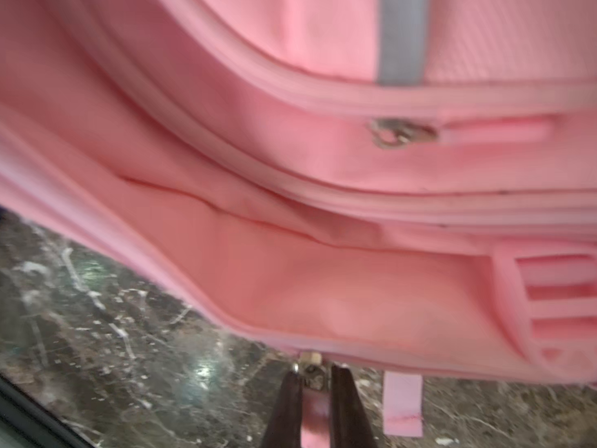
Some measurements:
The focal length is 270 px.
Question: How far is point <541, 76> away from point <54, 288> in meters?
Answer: ~0.291 meters

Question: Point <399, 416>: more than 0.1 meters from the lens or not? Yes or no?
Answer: Yes

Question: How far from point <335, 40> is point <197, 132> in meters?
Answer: 0.048 meters or so.

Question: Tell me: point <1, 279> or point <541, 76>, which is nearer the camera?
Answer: That's point <541, 76>.

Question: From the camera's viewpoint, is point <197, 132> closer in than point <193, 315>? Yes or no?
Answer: Yes

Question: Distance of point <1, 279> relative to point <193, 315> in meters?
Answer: Close to 0.155 meters.

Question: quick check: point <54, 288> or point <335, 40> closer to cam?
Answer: Point <335, 40>.

